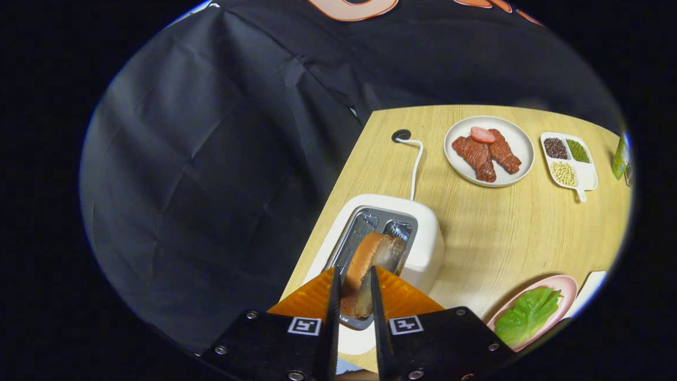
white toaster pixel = (429, 248)
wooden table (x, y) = (502, 230)
